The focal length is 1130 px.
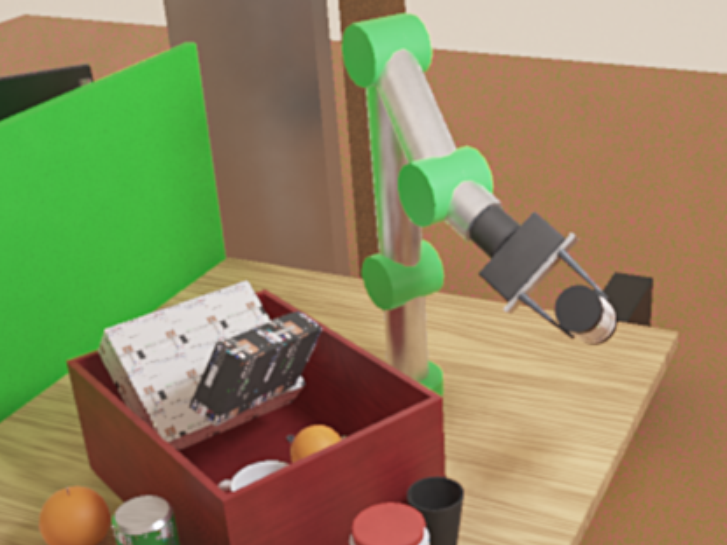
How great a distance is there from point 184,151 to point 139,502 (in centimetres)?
87.4

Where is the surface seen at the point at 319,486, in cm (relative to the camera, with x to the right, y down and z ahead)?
(-4.9, 24.1, 126.7)

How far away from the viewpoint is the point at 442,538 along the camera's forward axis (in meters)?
1.32

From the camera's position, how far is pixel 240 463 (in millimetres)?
1540

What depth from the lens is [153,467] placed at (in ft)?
4.40

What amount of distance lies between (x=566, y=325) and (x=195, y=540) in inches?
19.42

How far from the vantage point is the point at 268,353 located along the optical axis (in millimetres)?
1352

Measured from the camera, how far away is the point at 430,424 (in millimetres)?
1344

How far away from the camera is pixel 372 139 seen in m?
1.50

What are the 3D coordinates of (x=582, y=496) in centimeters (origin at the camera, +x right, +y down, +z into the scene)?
(28.1, 28.8, 141.9)

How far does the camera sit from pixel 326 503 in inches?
50.48

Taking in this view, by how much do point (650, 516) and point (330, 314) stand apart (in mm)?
944

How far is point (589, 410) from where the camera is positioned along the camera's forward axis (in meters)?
1.60
